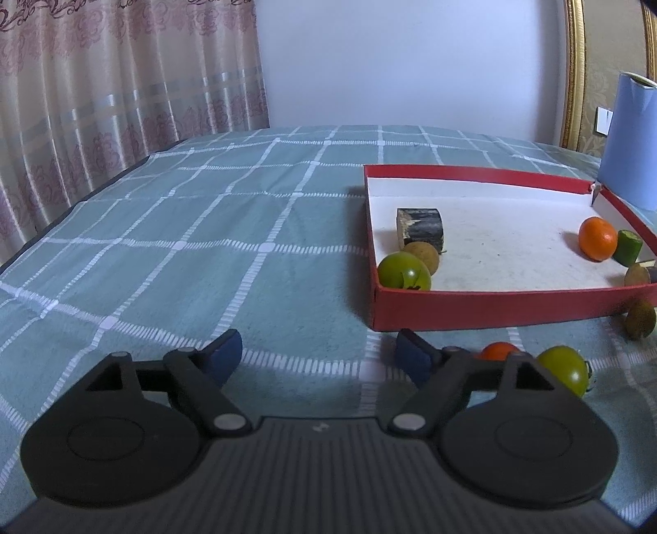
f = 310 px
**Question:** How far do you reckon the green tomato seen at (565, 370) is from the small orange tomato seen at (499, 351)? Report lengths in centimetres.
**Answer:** About 3.7cm.

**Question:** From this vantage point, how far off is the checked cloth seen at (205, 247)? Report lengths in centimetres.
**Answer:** About 25.4cm.

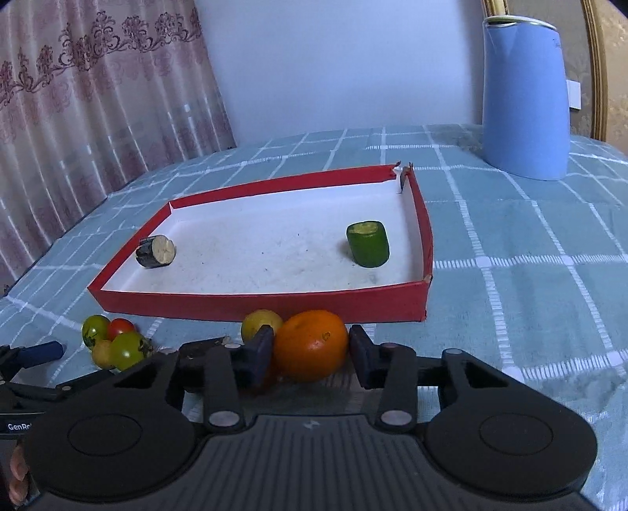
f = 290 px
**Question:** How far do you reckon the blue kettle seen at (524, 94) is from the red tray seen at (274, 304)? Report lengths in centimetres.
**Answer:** About 39.1cm.

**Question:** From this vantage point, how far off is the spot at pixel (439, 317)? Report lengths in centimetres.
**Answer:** About 18.0cm.

